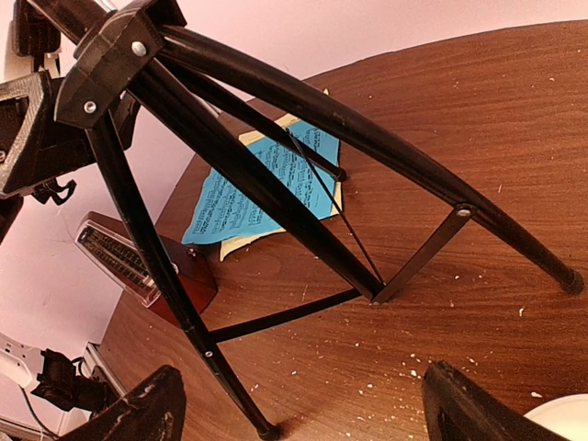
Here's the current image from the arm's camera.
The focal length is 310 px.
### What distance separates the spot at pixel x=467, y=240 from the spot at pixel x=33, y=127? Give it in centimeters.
32.6 centimeters

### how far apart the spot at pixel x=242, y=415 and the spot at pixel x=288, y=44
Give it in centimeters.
65.4 centimeters

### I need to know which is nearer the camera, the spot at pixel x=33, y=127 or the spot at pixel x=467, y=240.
the spot at pixel x=33, y=127

